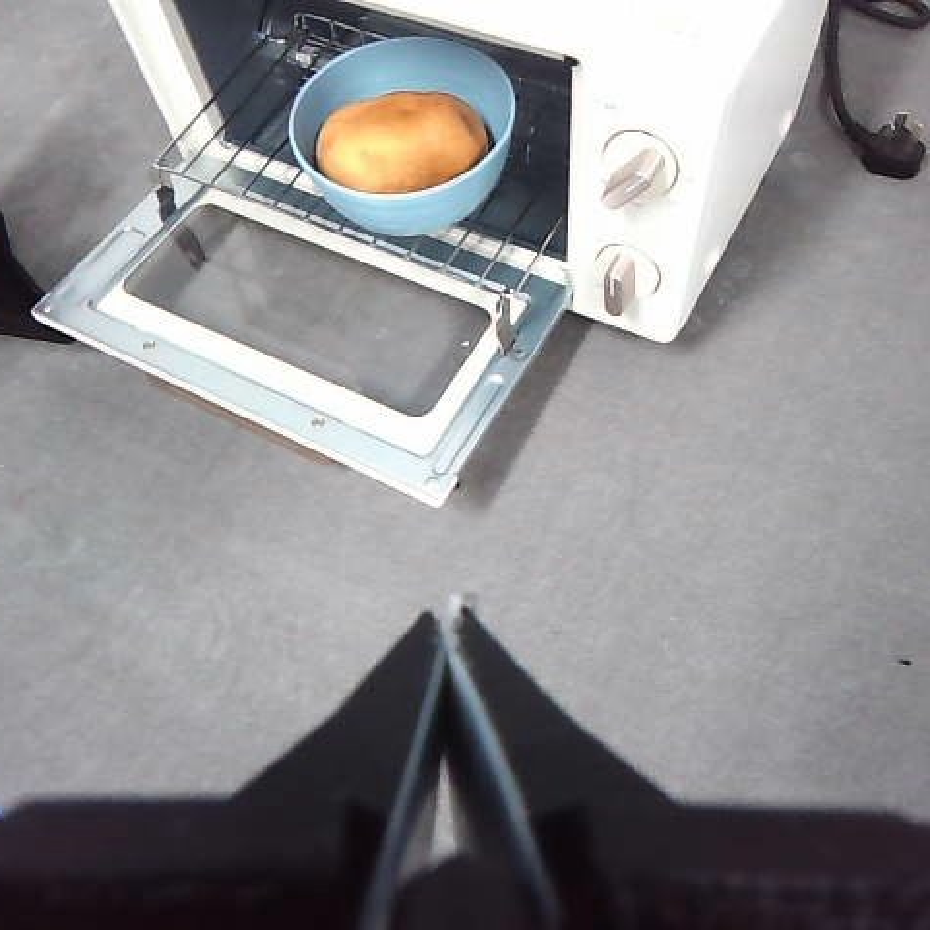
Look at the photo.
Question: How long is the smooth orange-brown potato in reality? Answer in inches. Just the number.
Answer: 3.5

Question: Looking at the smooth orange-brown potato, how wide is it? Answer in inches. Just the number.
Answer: 2.1

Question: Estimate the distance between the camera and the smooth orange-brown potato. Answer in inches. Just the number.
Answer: 17.8

